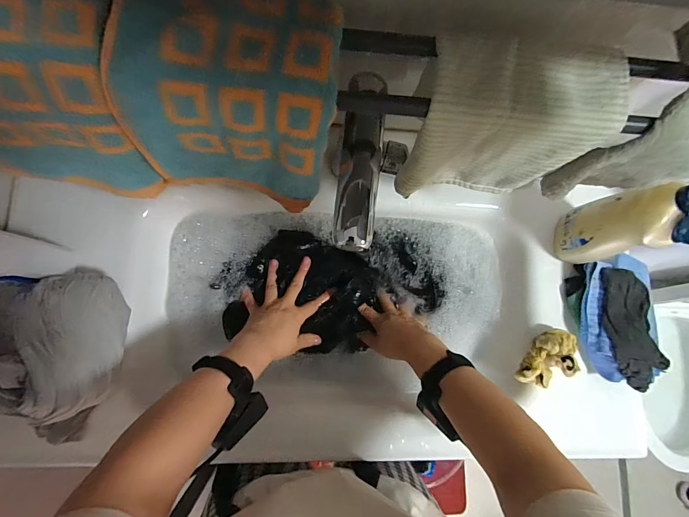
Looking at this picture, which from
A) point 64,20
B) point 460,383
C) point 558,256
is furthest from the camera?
point 558,256

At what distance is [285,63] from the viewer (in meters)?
0.250

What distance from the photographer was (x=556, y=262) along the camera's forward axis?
0.532 m

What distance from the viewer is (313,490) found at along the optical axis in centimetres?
34.8

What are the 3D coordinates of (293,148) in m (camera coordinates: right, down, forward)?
(-0.043, -0.092, 0.295)

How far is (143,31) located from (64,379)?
35.1cm

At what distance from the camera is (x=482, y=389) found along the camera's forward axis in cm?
38.6

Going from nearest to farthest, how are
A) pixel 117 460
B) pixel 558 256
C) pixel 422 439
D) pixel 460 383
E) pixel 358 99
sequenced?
pixel 117 460 → pixel 358 99 → pixel 460 383 → pixel 422 439 → pixel 558 256

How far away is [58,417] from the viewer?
38.6 centimetres

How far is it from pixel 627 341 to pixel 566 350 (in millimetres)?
80

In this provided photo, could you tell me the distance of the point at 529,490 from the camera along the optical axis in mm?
308

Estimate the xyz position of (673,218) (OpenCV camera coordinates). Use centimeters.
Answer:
(35.1, -4.3, 37.7)

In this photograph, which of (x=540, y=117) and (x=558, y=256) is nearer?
(x=540, y=117)

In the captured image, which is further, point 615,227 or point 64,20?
point 615,227

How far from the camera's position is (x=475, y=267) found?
57.5 centimetres

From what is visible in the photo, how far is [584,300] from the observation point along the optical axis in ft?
1.663

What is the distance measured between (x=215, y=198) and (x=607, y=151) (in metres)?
0.478

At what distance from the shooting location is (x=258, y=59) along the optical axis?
0.822 feet

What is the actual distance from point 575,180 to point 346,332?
0.358 meters

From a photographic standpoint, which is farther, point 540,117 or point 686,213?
point 686,213

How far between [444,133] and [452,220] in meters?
0.293

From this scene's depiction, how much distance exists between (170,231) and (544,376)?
576mm

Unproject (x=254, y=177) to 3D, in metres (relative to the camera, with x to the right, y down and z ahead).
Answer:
(-0.090, -0.082, 0.354)
